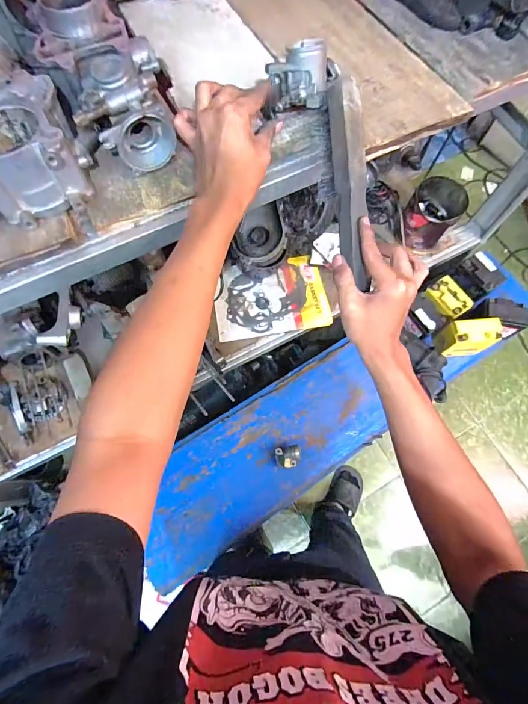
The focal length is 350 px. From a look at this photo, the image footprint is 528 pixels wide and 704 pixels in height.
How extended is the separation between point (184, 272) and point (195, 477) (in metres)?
0.657

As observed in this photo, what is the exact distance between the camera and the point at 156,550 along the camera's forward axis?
2.616 feet

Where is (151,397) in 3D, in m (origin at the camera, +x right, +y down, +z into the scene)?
(-0.095, 0.038, 0.297)

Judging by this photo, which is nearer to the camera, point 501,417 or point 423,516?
point 423,516

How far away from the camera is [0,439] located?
0.849m

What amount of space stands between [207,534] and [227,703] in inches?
25.62

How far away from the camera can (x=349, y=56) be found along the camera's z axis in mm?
483

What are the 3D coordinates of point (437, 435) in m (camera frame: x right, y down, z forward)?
(0.184, 0.088, 0.374)

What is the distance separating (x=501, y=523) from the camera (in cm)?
34.4

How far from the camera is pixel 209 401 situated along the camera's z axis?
126.2cm

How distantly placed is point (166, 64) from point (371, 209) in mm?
730

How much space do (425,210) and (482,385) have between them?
81.2 centimetres

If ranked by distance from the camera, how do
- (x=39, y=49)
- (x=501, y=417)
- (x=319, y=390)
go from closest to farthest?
(x=39, y=49)
(x=319, y=390)
(x=501, y=417)

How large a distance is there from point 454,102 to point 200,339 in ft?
1.488

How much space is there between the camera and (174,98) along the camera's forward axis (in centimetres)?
45.4

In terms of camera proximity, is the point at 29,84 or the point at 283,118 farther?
the point at 283,118

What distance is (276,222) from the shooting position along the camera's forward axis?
2.950ft

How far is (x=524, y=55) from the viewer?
0.494 metres

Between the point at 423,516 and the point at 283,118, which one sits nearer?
the point at 423,516

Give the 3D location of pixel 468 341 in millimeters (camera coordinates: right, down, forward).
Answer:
(511, -26, 886)

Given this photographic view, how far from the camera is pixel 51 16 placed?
1.296ft

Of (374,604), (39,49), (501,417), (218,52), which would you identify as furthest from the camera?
(501,417)

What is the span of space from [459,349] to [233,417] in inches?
24.09
